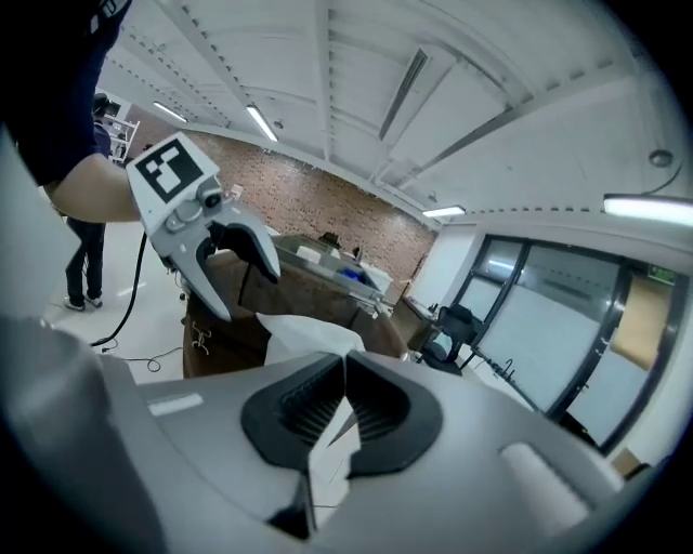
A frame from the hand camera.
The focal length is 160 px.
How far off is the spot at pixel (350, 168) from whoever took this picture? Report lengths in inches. 132.8in.
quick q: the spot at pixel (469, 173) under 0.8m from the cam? No.
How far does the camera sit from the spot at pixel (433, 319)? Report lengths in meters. 1.980m.
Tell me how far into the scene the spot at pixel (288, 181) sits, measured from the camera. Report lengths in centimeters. 339.9cm.
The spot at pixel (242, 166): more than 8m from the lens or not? No.
